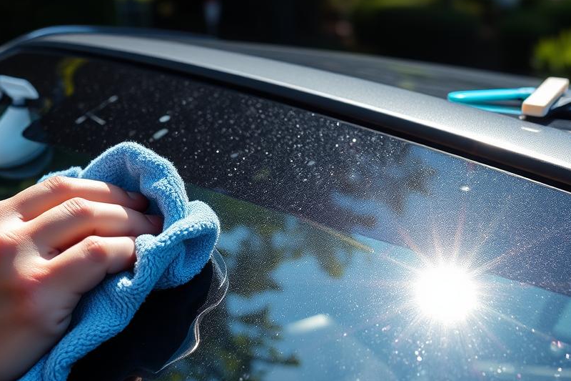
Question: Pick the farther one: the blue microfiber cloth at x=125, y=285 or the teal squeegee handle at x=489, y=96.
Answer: the teal squeegee handle

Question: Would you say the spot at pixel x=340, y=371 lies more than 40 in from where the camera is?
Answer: no

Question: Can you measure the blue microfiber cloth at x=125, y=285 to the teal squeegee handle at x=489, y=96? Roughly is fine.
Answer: around 20 in

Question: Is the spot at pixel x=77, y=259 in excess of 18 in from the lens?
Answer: yes

